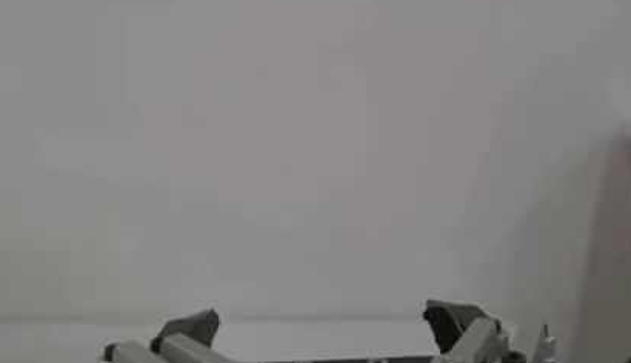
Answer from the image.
Depth to point 193,49, please. I need it in mm.
Answer: Roughly 538 mm from the viewpoint.
depth from camera for point 80,105
I need it in mm.
Answer: Somewhere near 546 mm.
Please tell me the depth of point 570,2 as seen from the camera. I need it in mm.
Answer: It's roughly 536 mm from the lens.
Can you tell how far point 459,293 is from the camera, in mm?
Answer: The depth is 594 mm.
Tell me if point 465,3 is nearer to the camera than 300 mm.
Answer: No.
